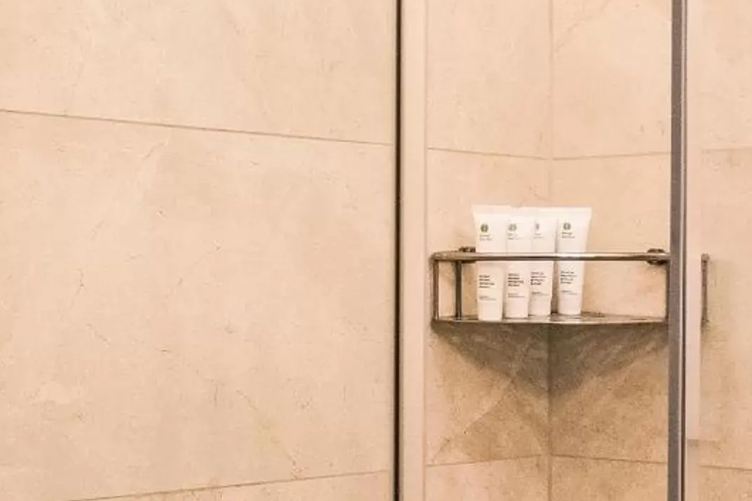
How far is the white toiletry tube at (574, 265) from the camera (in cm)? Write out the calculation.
Opposite edges: (574, 208), (569, 322)
Actual span ≈ 9.1 cm
Apparent span = √((574 − 569)² + (322 − 208)²) = 114 px
Focal length ≈ 1770 px
Depth = focal length × actual span / apparent span = 1770 × 9.1 / 114 = 141.3 cm
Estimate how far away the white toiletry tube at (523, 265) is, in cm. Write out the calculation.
Opposite edges: (522, 208), (515, 322)
Actual span ≈ 9.0 cm
Apparent span = √((522 − 515)² + (322 − 208)²) = 114 px
Depth = focal length × actual span / apparent span = 1770 × 9.0 / 114 = 139.7 cm
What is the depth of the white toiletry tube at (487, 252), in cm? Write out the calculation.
Opposite edges: (491, 206), (491, 323)
Actual span ≈ 9.2 cm
Apparent span = 323 − 206 = 117 px
Depth = focal length × actual span / apparent span = 1770 × 9.2 / 117 = 139.2 cm
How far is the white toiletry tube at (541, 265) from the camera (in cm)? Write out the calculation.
Opposite edges: (544, 208), (541, 322)
Actual span ≈ 9.1 cm
Apparent span = √((544 − 541)² + (322 − 208)²) = 114 px
Depth = focal length × actual span / apparent span = 1770 × 9.1 / 114 = 141.3 cm
